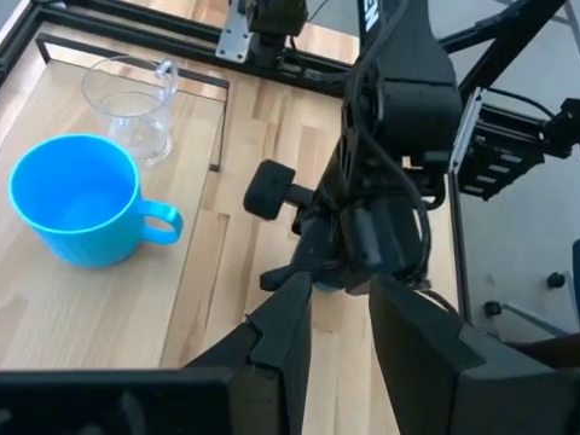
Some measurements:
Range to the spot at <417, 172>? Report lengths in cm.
28.1
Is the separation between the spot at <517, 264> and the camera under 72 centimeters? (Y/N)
N.
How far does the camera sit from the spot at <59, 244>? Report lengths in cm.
29.5
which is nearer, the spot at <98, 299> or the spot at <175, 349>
spot at <98, 299>
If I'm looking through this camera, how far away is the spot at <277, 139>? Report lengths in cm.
64.5
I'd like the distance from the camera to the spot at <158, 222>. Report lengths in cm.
36.7
